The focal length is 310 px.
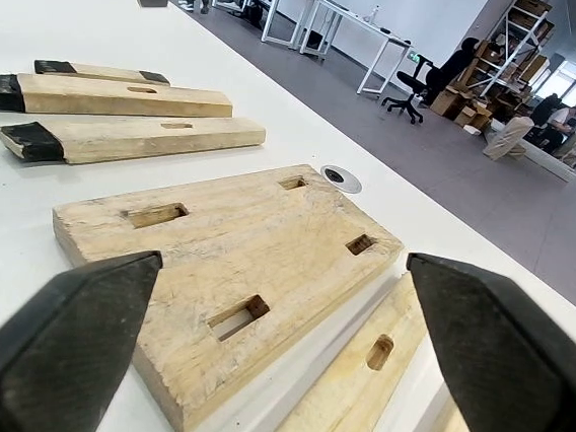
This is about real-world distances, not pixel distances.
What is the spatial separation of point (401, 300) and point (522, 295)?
17.6 cm

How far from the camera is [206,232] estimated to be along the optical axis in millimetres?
204

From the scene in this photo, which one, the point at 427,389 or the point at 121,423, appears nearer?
the point at 121,423

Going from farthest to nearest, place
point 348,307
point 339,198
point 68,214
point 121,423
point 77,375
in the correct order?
1. point 339,198
2. point 348,307
3. point 68,214
4. point 121,423
5. point 77,375

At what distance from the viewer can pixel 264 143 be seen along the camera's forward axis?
396 mm

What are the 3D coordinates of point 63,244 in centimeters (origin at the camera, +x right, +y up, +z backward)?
(-12.9, -1.7, -17.6)

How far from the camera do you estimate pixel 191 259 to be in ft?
0.598

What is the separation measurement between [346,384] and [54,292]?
5.80 inches

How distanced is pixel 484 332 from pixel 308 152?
0.378m

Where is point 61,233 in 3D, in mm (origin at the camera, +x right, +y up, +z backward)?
(-128, -10, -173)

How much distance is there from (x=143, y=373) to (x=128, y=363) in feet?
0.263

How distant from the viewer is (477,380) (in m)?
0.063

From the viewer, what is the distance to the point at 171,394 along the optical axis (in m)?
0.123

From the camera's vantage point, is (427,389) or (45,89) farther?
(45,89)

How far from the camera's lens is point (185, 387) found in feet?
0.417

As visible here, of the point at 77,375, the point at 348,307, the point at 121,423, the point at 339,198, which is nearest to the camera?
the point at 77,375

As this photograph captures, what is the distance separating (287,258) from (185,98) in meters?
0.244

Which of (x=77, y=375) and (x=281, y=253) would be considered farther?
(x=281, y=253)

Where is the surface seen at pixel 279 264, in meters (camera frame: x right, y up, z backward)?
(-0.006, -0.033, -0.207)

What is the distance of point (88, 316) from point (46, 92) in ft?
0.939

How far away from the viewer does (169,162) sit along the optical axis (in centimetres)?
29.0

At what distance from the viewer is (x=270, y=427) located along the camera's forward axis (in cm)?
14.6

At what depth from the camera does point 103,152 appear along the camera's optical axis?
0.820 feet
